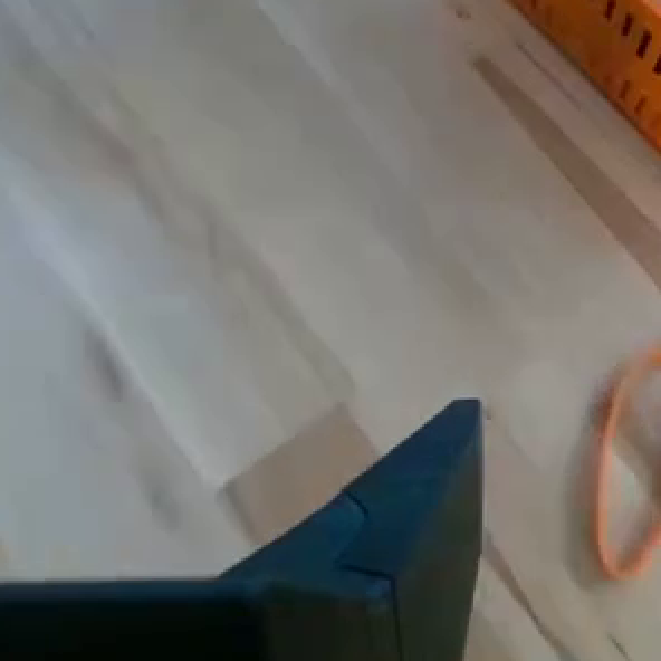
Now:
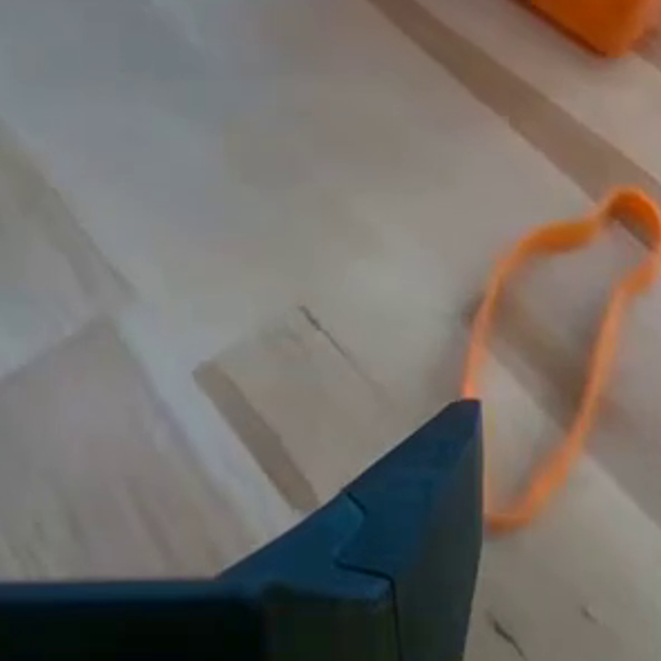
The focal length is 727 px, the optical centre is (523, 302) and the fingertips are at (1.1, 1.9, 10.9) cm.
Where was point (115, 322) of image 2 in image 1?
[347, 408]
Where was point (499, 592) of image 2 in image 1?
[613, 622]
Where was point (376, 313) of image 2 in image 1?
[533, 412]
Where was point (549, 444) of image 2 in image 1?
[651, 520]
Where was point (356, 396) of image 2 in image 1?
[521, 474]
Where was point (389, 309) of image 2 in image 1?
[543, 409]
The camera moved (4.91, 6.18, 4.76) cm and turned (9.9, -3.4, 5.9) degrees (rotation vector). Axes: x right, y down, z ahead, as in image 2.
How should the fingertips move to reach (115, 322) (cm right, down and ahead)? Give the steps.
Same point in image 1: (347, 408)
Lens distortion: small
With the camera's turn undone = (347, 408) rotated by (-9.9, 3.4, -5.9) degrees = (404, 555)
Parallax in x = 404 - 115 = 289 px
Pixels from centre = 404 - 523 = -119 px
Depth = (focal length * move right - pixels from centre * move ahead) / parallax = (727 * 4.91 - (-119) * 4.76) / 289 = (3569.57 - (-566.44)) / 289 = 4136.01 / 289 = 14.3 cm
Right of the camera = (x - centre x) * depth / focal length = (115 - 523) * 14.3 / 727 = -8.0 cm
Down from the camera = (y - centre y) * depth / focal length = (322 - 302) * 14.3 / 727 = 0.4 cm
Offset = (right, down, depth) - fingertips = (-8.0, 0.4, 14.3) - (1.1, 1.9, 10.9) = (-9.1, -1.5, 3.4) cm
Between the fingers? no
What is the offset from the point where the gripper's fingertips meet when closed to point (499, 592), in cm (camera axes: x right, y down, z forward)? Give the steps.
Same point in image 1: (613, 622)
Lens distortion: small
With the camera's turn undone = (613, 622) rotated by (-9.9, 3.4, -5.9) degrees = (711, 776)
Parallax in x = 711 - 499 = 212 px
Pixels from centre = 711 - 523 = 188 px
Depth = (focal length * move right - pixels from centre * move ahead) / parallax = (727 * 4.91 - 188 * 4.76) / 212 = (3569.57 - 894.88) / 212 = 2674.69 / 212 = 12.6 cm
Right of the camera = (x - centre x) * depth / focal length = (499 - 523) * 12.6 / 727 = -0.4 cm
Down from the camera = (y - centre y) * depth / focal length = (592 - 302) * 12.6 / 727 = 5.0 cm
Offset = (right, down, depth) - fingertips = (-0.4, 5.0, 12.6) - (1.1, 1.9, 10.9) = (-1.5, 3.1, 1.7) cm
Between the fingers? no
